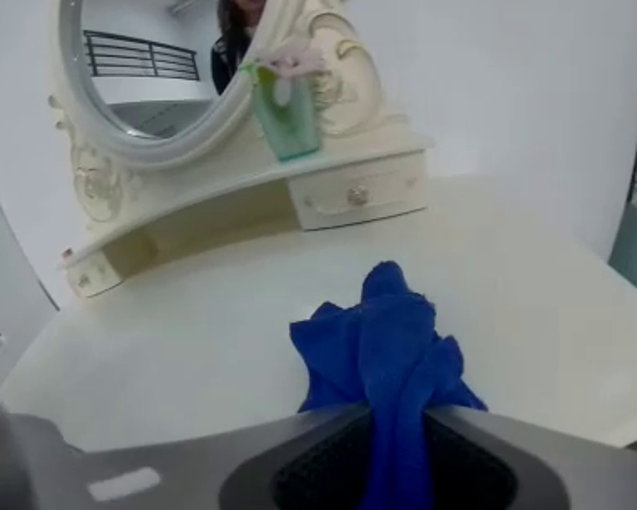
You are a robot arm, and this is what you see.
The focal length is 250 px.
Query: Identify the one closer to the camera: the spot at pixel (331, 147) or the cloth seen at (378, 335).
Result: The cloth seen at (378, 335)
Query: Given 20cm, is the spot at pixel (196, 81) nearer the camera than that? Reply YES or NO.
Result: NO
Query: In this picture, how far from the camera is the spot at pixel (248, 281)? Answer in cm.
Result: Roughly 28.5cm
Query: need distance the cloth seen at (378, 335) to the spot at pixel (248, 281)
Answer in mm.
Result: Roughly 204mm
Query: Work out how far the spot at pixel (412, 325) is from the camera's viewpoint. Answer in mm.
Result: Roughly 109mm
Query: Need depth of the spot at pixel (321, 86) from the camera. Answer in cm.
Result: Roughly 33.5cm
